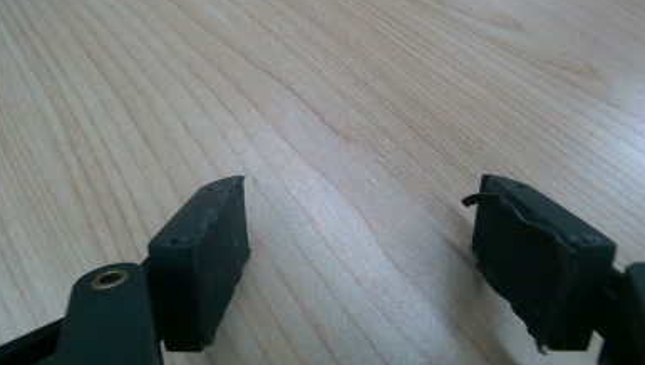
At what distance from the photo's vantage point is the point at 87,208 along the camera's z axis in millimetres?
115

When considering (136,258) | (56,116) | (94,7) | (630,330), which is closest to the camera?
(630,330)

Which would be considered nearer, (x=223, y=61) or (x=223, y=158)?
(x=223, y=158)

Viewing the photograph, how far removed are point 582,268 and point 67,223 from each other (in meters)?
0.132

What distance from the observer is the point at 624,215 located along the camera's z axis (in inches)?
4.27

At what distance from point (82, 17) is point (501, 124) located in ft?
0.592

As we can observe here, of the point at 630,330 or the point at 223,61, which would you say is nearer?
the point at 630,330

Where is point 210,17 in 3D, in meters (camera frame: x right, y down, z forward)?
(-0.049, -0.072, 0.160)

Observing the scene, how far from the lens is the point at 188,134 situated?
5.04 inches

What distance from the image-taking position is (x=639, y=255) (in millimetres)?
102

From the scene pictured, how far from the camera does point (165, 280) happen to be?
6.4cm

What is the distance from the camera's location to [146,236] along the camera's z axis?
0.359 ft

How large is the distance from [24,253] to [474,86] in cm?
15.8

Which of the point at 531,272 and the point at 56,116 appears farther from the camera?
the point at 56,116

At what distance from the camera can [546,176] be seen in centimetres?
11.6

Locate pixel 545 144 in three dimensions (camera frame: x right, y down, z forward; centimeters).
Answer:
(7.6, -1.3, 12.2)

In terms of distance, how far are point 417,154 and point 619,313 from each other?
7.2 cm

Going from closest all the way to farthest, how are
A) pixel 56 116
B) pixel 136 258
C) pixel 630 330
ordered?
pixel 630 330
pixel 136 258
pixel 56 116

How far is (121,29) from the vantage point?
15.7 cm

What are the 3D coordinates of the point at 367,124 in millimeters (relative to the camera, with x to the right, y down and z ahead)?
(16, -20, 128)

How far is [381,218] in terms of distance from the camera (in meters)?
0.110

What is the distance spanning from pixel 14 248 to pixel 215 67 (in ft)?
0.289

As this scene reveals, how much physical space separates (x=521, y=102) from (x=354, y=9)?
0.081 m
